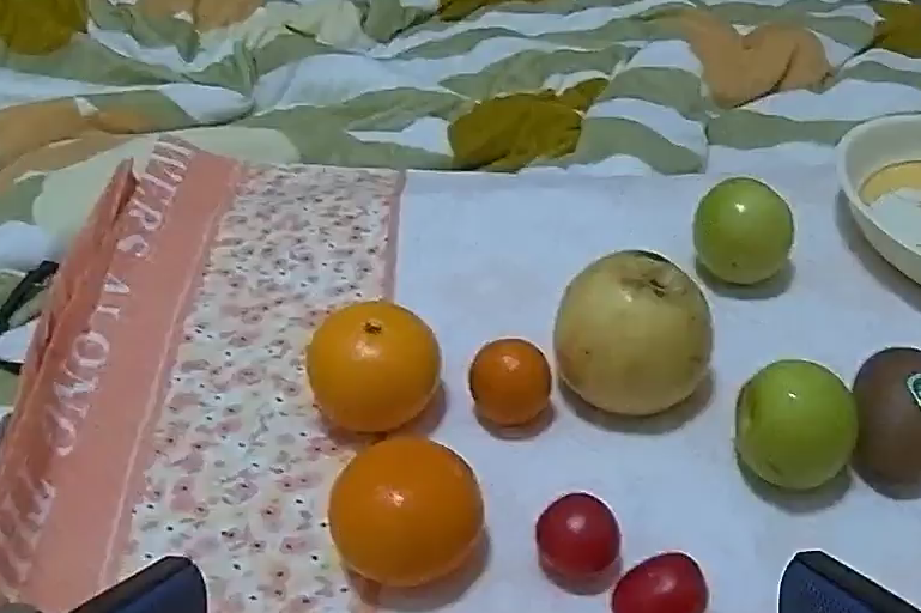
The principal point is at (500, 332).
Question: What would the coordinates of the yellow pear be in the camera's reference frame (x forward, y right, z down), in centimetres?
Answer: [36.4, 5.8, -1.1]

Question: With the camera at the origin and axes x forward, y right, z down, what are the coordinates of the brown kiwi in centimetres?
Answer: [34.3, 17.2, 2.2]

